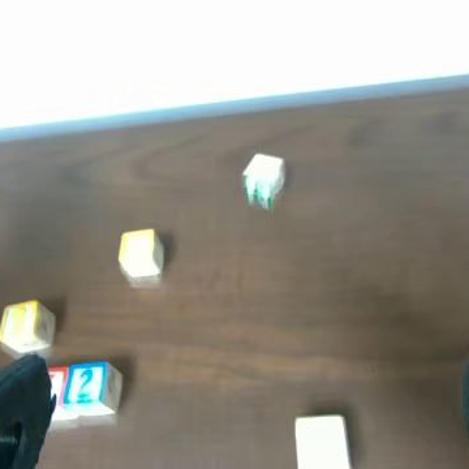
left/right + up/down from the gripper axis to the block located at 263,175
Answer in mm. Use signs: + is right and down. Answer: 11, 45
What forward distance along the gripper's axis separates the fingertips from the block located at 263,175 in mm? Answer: 313
